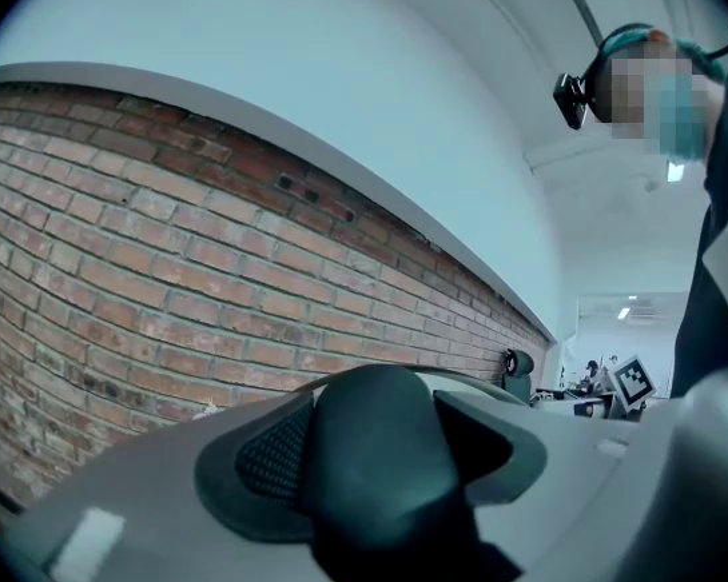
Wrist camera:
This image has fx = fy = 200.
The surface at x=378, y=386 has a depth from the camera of 101 millimetres.
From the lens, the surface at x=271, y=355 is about 437 millimetres away.
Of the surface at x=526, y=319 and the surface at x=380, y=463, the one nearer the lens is the surface at x=380, y=463.
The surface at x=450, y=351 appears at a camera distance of 793 millimetres.
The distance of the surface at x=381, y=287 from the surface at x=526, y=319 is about 1564 millimetres.
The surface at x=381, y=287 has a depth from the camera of 607 millimetres.
